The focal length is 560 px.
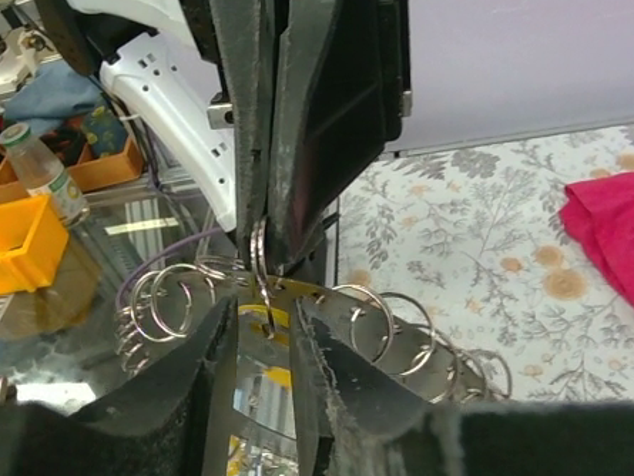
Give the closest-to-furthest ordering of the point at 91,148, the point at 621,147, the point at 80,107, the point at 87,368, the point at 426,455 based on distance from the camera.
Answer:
the point at 426,455, the point at 87,368, the point at 621,147, the point at 91,148, the point at 80,107

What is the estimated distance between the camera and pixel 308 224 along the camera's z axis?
161 millimetres

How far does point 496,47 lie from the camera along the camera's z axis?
740mm

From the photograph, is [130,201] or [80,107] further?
[80,107]

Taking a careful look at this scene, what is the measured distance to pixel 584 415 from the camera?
0.035 meters

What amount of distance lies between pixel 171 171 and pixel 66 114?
0.267 m

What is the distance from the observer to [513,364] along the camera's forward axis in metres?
0.532

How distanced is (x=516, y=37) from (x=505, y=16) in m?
0.035

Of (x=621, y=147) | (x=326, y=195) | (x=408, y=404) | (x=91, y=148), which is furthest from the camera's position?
(x=91, y=148)

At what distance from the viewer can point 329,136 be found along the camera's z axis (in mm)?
178

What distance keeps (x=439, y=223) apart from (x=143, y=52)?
1.266ft

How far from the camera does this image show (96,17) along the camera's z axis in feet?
1.520

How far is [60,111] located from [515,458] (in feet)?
3.540

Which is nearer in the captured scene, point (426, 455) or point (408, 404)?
point (426, 455)

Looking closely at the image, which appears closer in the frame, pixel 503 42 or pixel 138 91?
pixel 138 91

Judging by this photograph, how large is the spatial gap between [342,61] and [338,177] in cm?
3.7

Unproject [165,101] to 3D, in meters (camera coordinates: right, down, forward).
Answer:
(-0.137, -0.123, 0.494)

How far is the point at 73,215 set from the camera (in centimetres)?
82.1

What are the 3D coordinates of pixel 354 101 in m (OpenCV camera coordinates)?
(0.012, -0.044, 0.184)

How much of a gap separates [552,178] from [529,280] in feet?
0.527

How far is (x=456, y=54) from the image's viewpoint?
2.458 ft

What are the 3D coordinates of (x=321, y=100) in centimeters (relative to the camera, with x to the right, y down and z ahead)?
(0.1, -4.2, 17.0)

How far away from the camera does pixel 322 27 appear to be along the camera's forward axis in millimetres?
154
